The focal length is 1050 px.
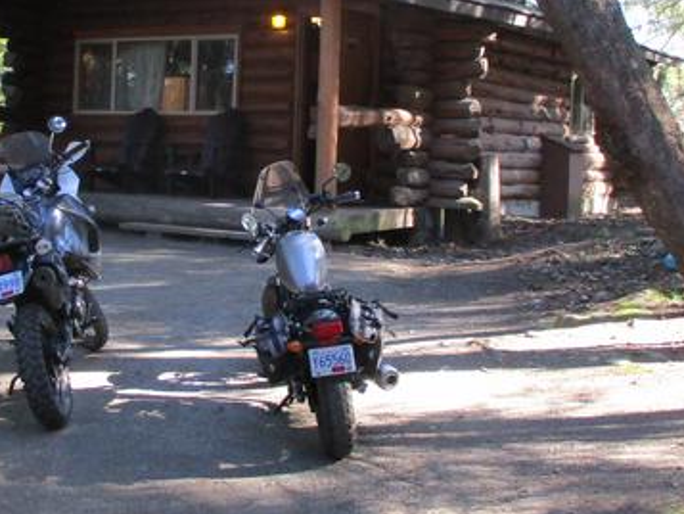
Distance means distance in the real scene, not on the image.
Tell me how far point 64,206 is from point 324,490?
2.29 meters

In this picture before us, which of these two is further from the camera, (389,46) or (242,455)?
(389,46)

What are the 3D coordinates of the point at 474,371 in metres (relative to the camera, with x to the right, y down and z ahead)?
(0.82, 0.71, 7.00)

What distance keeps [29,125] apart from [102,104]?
59.9 inches

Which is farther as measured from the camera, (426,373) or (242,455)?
(426,373)

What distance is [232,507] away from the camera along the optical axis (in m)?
4.65

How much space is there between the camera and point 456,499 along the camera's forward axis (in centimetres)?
483

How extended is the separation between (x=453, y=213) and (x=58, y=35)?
270 inches

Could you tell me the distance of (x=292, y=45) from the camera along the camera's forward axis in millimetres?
14289

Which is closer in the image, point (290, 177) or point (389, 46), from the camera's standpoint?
point (290, 177)

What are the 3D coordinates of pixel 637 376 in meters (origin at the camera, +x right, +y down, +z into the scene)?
(1.77, 0.71, 6.86)

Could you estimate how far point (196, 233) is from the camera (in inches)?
484

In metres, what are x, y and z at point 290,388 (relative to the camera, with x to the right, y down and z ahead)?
(-0.27, 0.66, 5.47)

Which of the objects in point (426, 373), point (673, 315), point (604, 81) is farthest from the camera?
point (673, 315)

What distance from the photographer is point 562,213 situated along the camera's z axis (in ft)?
53.9

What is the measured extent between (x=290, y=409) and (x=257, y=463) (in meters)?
0.82

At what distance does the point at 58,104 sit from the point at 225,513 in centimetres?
1280

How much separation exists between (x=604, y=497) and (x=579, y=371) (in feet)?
7.35

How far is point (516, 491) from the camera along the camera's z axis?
194 inches

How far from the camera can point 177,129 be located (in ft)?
49.7

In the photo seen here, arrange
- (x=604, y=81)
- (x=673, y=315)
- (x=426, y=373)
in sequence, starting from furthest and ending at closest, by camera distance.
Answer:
(x=673, y=315) > (x=426, y=373) > (x=604, y=81)

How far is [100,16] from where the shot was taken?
15597 millimetres

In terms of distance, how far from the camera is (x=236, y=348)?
7.20m
